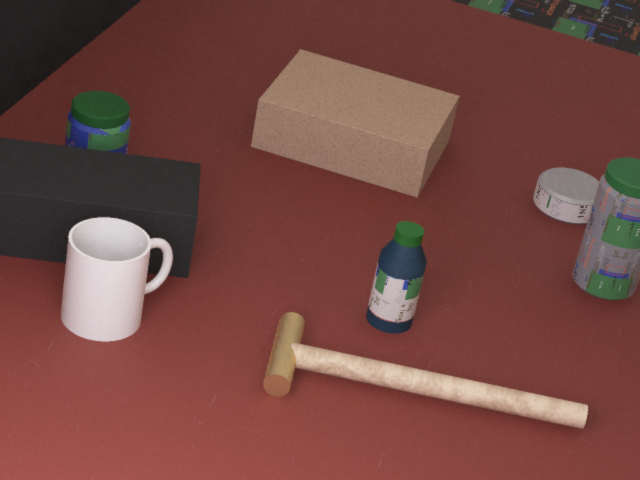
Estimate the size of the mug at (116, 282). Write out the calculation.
Physical size ≈ 12.1 cm
Endpoints: (111, 340), (123, 220)
Size in pixels = √((123 - 111)² + (340 - 220)²) = 121 px
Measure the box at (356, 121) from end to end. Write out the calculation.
Physical size ≈ 24.1 cm
Endpoints: (263, 94), (444, 148)
Size in pixels = √((444 - 263)² + (148 - 94)²) = 189 px
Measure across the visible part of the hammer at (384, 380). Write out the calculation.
Physical size ≈ 26.4 cm
Endpoints: (272, 351), (527, 417)
Size in pixels = √((527 - 272)² + (417 - 351)²) = 263 px
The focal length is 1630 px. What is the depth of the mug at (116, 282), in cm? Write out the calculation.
Depth = focal length × physical size / size in pixels = 1630 × 12.1 / 121 = 163.0 cm
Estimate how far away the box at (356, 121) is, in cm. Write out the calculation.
Depth = focal length × physical size / size in pixels = 1630 × 24.1 / 189 = 207.8 cm
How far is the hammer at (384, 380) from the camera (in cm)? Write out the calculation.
Depth = focal length × physical size / size in pixels = 1630 × 26.4 / 263 = 163.6 cm
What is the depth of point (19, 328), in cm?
162.1
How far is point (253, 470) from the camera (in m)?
1.499
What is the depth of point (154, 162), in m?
1.782
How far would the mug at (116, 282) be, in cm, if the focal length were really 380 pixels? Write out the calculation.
Depth = focal length × physical size / size in pixels = 380 × 12.1 / 121 = 38.0 cm
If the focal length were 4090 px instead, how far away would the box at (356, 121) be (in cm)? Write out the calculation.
Depth = focal length × physical size / size in pixels = 4090 × 24.1 / 189 = 521.5 cm
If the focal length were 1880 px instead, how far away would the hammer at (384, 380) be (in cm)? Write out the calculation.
Depth = focal length × physical size / size in pixels = 1880 × 26.4 / 263 = 188.7 cm
